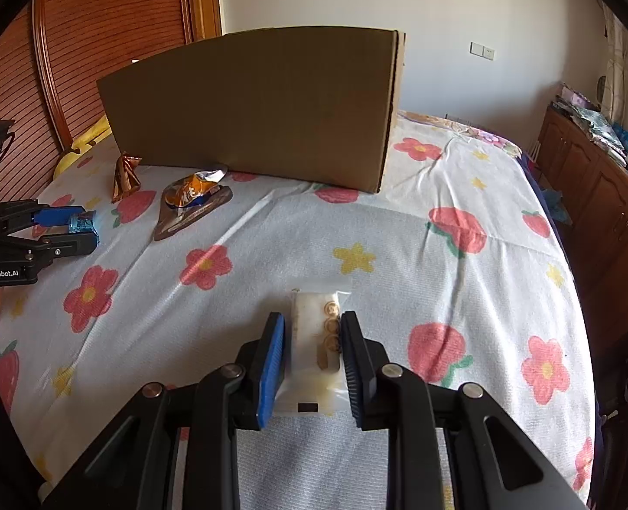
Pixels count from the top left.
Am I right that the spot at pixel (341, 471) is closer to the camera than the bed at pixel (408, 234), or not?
yes

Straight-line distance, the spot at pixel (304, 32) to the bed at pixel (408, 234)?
11.8 cm

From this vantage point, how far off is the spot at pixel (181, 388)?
6.7 cm

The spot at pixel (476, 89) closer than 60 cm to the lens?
no

